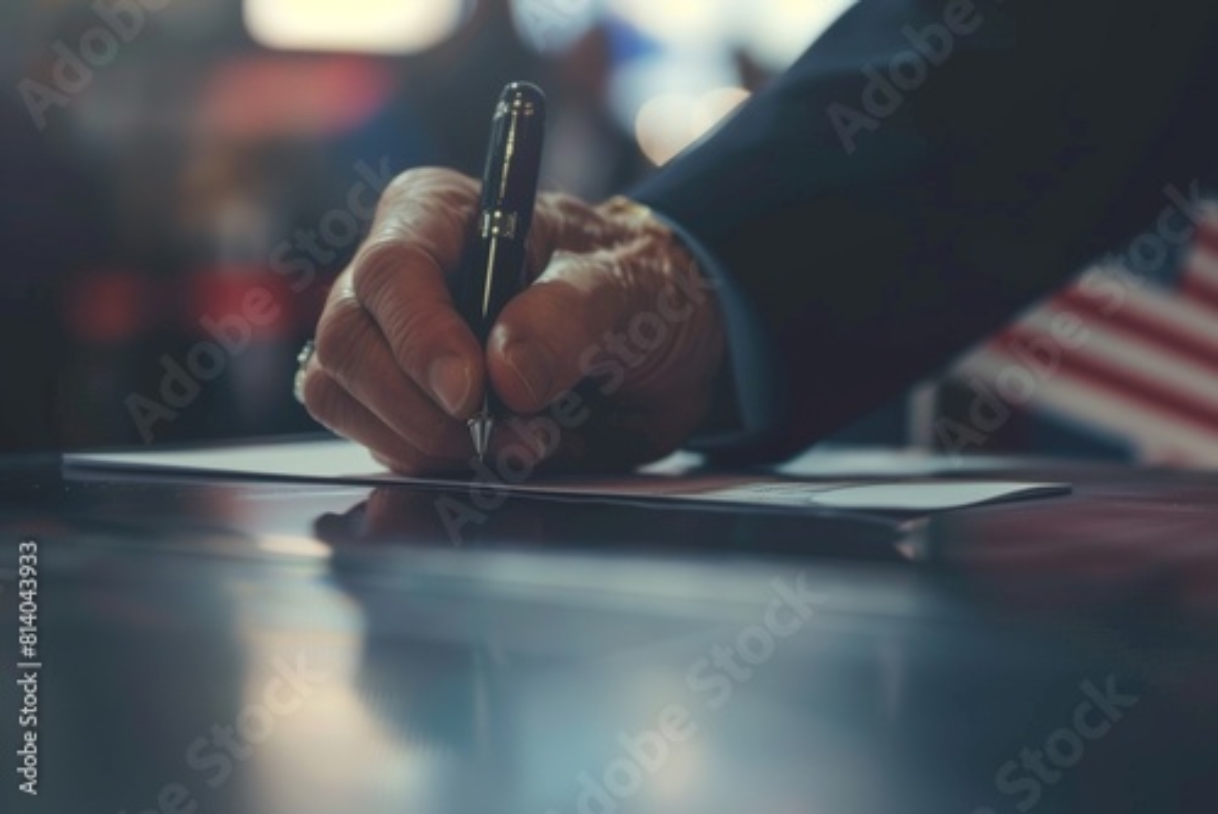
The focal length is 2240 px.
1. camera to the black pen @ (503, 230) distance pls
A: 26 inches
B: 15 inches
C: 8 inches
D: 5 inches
A: 26 inches
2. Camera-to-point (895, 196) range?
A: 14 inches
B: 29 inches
B: 29 inches
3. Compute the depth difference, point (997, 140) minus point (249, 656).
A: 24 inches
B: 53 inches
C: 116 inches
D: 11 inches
D: 11 inches
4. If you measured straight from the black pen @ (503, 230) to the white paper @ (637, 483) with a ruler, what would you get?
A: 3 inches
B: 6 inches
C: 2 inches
A: 3 inches
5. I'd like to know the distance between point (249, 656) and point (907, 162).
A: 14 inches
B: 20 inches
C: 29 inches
A: 14 inches
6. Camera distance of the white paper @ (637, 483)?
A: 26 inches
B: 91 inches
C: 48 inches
A: 26 inches
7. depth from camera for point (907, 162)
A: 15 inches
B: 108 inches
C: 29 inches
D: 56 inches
C: 29 inches
